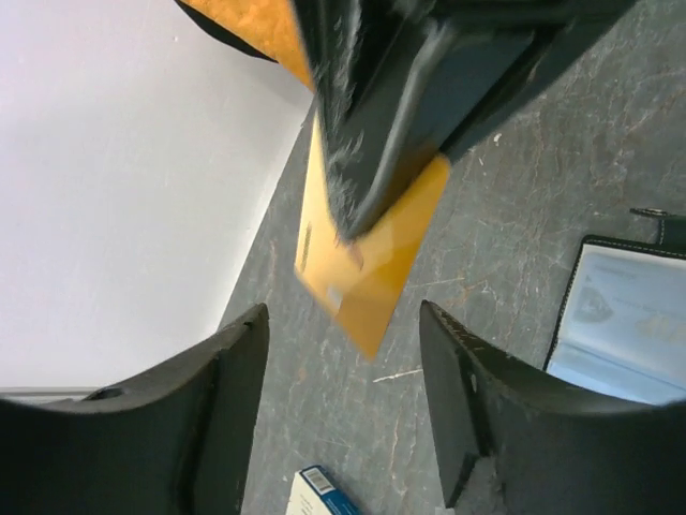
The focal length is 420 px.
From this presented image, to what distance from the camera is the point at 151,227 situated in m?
0.646

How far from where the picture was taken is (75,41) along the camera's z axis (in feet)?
1.630

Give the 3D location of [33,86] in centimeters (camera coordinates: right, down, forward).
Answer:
(-38.0, -20.7, 50.0)

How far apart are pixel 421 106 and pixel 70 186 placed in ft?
2.087

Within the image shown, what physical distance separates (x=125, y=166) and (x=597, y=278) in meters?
0.590

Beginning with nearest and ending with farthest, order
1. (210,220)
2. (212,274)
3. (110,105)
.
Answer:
(110,105) → (210,220) → (212,274)

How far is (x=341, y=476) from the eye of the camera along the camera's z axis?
17.03 inches

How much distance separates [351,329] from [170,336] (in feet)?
2.267

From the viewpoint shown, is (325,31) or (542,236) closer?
(325,31)

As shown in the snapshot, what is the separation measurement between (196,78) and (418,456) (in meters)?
0.540

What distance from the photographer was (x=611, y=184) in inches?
10.91

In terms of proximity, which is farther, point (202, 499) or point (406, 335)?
point (406, 335)

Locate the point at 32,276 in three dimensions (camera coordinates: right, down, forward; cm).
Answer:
(-46.1, 2.6, 60.5)

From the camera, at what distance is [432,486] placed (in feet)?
1.129

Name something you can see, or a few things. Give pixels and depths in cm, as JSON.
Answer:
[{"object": "pale blue-grey card", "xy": [627, 323], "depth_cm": 24.9}]

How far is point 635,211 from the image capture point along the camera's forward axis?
0.263 metres

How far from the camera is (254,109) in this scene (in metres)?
0.626

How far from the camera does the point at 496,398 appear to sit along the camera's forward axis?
2.86 inches
